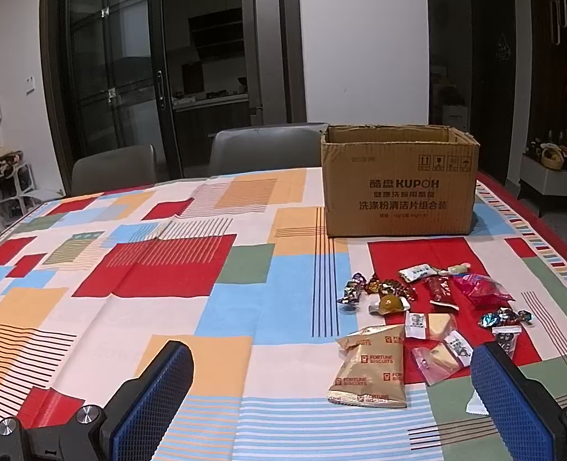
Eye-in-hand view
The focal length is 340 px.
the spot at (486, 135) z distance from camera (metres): 2.83
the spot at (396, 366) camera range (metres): 0.26
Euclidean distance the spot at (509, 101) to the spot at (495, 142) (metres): 0.47
